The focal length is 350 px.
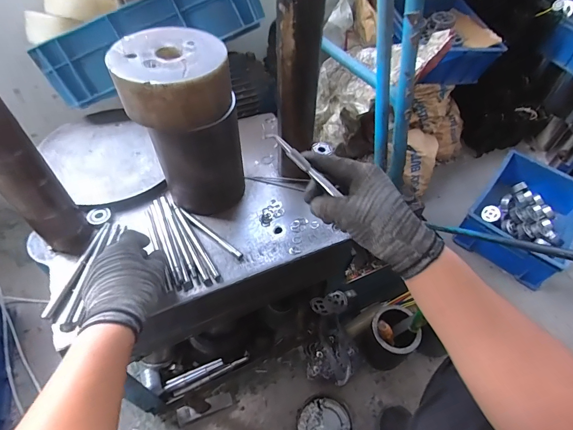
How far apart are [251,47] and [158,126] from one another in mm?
572

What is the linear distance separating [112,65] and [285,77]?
22.5cm

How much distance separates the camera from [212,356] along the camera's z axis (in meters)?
0.826

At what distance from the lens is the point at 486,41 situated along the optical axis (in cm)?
114.2

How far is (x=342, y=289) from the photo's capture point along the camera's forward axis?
0.747m

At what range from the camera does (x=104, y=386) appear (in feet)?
1.143

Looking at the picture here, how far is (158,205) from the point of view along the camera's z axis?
60.3 cm

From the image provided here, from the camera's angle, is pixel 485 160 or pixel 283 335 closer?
pixel 283 335

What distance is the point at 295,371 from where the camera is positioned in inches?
34.43

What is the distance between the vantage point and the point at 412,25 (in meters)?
0.495

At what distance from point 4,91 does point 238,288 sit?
2.526ft

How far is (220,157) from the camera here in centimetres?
56.6

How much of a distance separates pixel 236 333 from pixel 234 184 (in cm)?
38.4

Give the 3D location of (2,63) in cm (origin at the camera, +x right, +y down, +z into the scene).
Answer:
(-67.8, -36.5, 88.6)

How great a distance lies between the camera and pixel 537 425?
313 mm

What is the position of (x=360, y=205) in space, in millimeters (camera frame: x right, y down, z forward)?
(75, -10, 347)

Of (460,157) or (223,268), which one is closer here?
(223,268)

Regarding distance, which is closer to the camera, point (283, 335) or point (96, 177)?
point (96, 177)

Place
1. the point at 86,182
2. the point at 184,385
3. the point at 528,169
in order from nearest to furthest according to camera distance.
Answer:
the point at 86,182
the point at 184,385
the point at 528,169

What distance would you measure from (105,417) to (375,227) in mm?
312

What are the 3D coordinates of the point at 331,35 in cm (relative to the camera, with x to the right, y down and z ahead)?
(13.3, -52.1, 100.2)

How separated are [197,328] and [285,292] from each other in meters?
0.210

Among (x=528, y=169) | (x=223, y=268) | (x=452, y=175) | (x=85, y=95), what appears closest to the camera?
(x=223, y=268)
